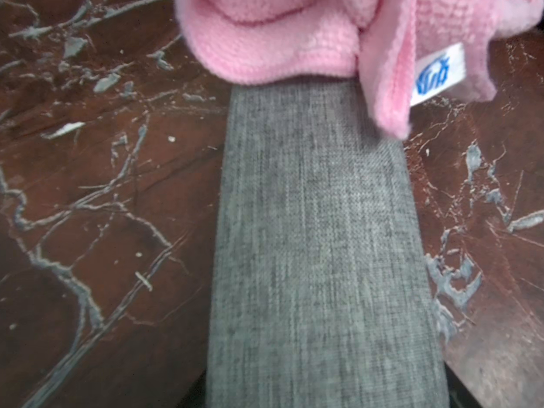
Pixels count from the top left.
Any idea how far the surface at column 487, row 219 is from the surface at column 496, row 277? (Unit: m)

0.02 meters

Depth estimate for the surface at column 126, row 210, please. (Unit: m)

0.13 meters

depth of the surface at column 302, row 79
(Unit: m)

0.09 meters

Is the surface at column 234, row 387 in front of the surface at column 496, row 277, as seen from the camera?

yes

